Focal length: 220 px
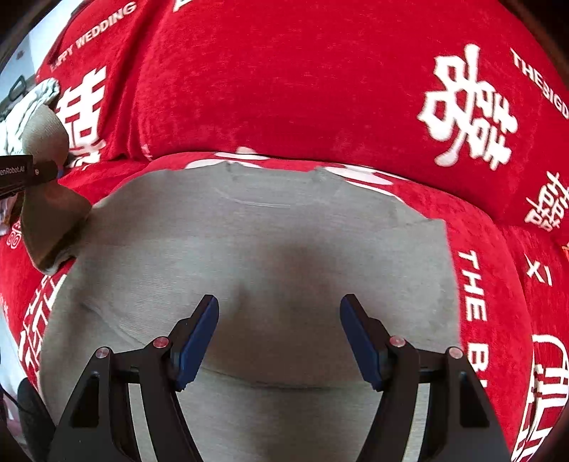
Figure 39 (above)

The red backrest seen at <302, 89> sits 9 inches from the camera.
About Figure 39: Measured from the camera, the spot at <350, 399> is 5 inches away.
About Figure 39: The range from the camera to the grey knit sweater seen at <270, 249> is 8 inches.
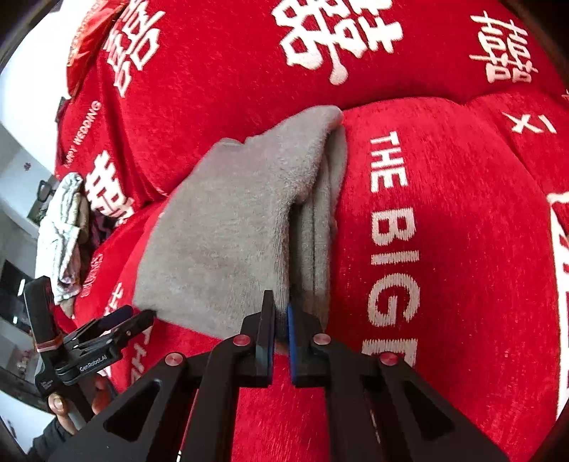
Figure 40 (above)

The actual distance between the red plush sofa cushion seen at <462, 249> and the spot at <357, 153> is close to 6 inches.
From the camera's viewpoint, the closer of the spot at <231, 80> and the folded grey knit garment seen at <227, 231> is the folded grey knit garment seen at <227, 231>.
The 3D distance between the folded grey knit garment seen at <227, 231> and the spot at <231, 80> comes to 11 inches.
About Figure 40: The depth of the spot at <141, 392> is 2 inches.
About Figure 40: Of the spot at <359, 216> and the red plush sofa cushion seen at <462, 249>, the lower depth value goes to the red plush sofa cushion seen at <462, 249>.
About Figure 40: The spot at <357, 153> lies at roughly 8 inches from the camera.
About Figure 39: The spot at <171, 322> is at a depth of 6 inches.
